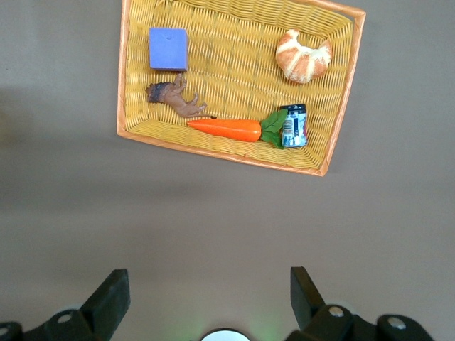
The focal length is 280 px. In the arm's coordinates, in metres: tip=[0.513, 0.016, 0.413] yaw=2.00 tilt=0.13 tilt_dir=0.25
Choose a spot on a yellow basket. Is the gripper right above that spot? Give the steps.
Yellow basket: at (234, 72)
Spot straight below the gripper: (225, 157)
Gap right in the picture ≈ 0.018 m
Gap up in the picture ≈ 0.155 m
Picture right, in the arm's axes = (cos(yaw), sin(yaw)) = (cos(2.00), sin(2.00)) = (-0.416, 0.909)
Picture up, in the arm's axes = (-sin(yaw), cos(yaw)) = (-0.909, -0.416)
Move = gap right × picture right + gap up × picture up = 0.018 × (-0.416, 0.909) + 0.155 × (-0.909, -0.416) = (-0.148, -0.048) m
Target = tip + move = (0.513, 0.016) + (-0.148, -0.048) = (0.365, -0.032) m
Distance to move = √((-0.148)² + (-0.048)²) = 0.156 m
Lined up (within 0.02 m)? 0.156 ≥ 0.02, so no
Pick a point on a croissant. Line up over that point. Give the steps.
Croissant: at (302, 64)
Spot straight below the gripper: (225, 157)
Gap right in the picture ≈ 0.136 m
Gap up in the picture ≈ 0.163 m
Picture right, in the arm's axes = (cos(yaw), sin(yaw)) = (cos(2.00), sin(2.00)) = (-0.416, 0.909)
Picture up, in the arm's axes = (-sin(yaw), cos(yaw)) = (-0.909, -0.416)
Move = gap right × picture right + gap up × picture up = 0.136 × (-0.416, 0.909) + 0.163 × (-0.909, -0.416) = (-0.205, 0.056) m
Target = tip + move = (0.513, 0.016) + (-0.205, 0.056) = (0.308, 0.072) m
Distance to move = √((-0.205)² + 0.056²) = 0.213 m
Already lined up (within 0.02 m)? 0.213 ≥ 0.02, so no
